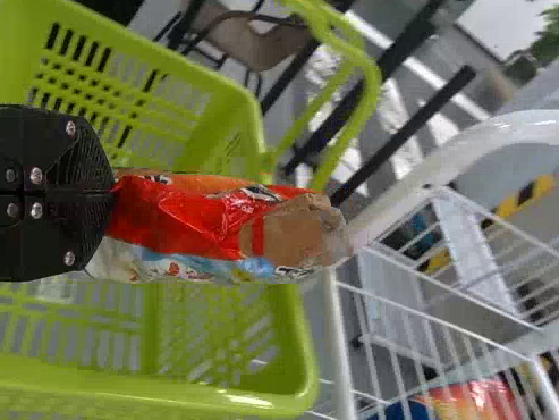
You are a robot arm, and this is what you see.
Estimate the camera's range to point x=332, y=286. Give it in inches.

about 12.5 inches

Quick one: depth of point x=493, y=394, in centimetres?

about 38.3 centimetres

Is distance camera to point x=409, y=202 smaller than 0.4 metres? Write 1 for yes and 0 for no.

1

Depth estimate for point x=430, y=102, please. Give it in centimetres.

about 186.3 centimetres

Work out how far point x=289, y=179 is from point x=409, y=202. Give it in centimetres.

about 187.5 centimetres

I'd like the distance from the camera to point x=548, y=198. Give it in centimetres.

about 176.3 centimetres

